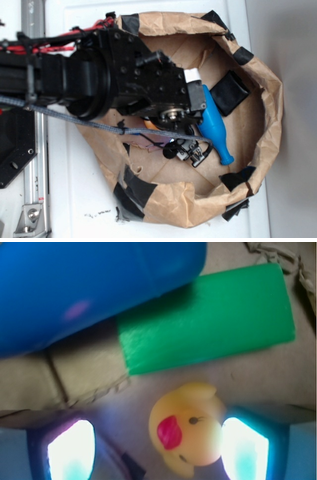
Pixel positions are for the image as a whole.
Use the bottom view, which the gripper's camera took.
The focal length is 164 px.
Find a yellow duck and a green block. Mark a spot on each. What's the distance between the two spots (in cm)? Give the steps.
Yellow duck: at (191, 432), depth ≈ 5.1 cm
Green block: at (208, 324), depth ≈ 5.5 cm
Offset across the image ≈ 3.6 cm
Depth offset = 5.5 - 5.1 = 0.4 cm
Straight-line distance = √(offset across the image² + depth offset²) = √(3.6² + 0.4²) = 3.6 cm
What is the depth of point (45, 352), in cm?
7.3
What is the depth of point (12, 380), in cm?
7.4
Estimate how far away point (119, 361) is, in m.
0.072
